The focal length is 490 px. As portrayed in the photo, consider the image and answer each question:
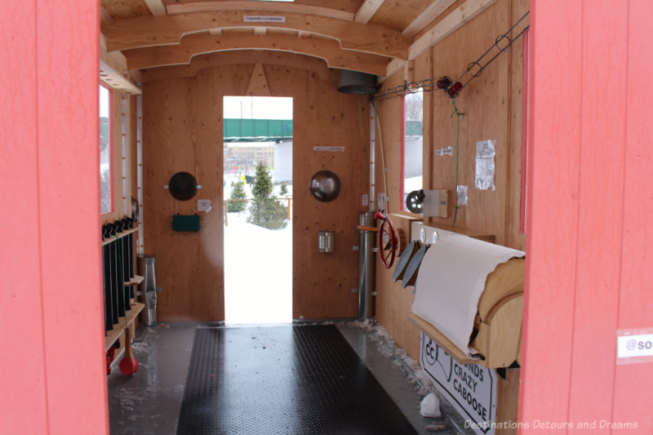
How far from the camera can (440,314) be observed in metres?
2.73

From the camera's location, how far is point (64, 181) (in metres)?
1.00

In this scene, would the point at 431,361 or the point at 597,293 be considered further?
the point at 431,361

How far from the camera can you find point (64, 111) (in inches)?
39.3

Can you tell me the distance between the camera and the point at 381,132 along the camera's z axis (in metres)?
6.03

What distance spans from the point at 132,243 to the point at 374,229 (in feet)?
8.73

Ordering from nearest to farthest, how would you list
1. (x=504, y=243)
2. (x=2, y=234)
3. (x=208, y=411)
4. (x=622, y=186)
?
(x=2, y=234) → (x=622, y=186) → (x=504, y=243) → (x=208, y=411)

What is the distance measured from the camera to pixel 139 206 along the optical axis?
6055 mm

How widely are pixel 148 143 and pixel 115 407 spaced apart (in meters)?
3.26

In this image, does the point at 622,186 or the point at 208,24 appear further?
the point at 208,24

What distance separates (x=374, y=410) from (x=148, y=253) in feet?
11.9

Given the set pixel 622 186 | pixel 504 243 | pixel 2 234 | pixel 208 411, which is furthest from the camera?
pixel 208 411

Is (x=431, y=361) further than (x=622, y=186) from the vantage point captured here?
Yes

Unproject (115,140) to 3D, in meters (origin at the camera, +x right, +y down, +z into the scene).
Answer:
(-2.15, -0.78, 5.04)

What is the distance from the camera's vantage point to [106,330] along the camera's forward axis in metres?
3.95

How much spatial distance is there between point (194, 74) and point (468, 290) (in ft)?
15.6

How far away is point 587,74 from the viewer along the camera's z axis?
3.85ft

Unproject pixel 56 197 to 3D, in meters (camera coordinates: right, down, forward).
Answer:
(-0.55, -0.04, 1.00)

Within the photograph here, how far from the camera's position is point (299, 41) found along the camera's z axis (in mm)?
5305

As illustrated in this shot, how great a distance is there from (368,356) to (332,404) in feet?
4.03

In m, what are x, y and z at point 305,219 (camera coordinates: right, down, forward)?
(-0.27, 0.02, 6.35)

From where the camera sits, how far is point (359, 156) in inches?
250

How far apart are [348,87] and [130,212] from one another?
2.89 meters
